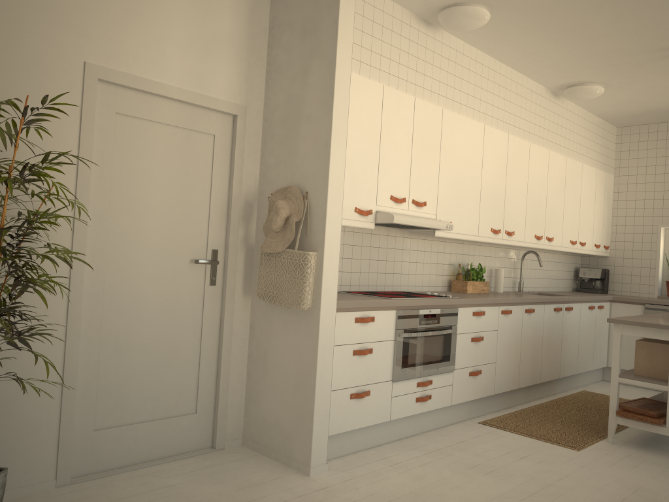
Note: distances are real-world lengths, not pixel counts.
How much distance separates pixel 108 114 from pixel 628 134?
6.00 m

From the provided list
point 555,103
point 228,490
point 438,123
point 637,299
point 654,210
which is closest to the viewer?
point 228,490

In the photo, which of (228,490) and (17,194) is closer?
(17,194)

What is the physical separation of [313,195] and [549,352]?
3142 millimetres

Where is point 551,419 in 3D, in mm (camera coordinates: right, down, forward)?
(1694, 1349, 4532)

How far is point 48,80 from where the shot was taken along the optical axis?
105 inches

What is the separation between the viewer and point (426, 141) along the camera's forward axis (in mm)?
4185

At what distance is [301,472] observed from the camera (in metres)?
3.12

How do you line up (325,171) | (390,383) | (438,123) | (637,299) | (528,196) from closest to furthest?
(325,171) → (390,383) → (438,123) → (528,196) → (637,299)

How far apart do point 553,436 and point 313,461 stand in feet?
6.25

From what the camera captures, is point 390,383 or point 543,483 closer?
point 543,483

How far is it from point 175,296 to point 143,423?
689 millimetres

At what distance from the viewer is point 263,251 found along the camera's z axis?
328cm

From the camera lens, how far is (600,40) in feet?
14.2

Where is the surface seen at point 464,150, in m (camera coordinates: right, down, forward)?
(1.01, -0.76, 4.53)

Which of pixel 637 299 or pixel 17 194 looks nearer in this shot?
pixel 17 194

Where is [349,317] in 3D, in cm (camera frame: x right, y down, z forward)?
(8, 41, 333)

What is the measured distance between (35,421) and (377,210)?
7.48 feet

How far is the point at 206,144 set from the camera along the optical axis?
10.9ft

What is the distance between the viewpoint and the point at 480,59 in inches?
184

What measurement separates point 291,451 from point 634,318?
2649 mm

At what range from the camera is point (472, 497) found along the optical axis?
295 centimetres

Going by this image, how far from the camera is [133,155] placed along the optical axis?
3.00 meters
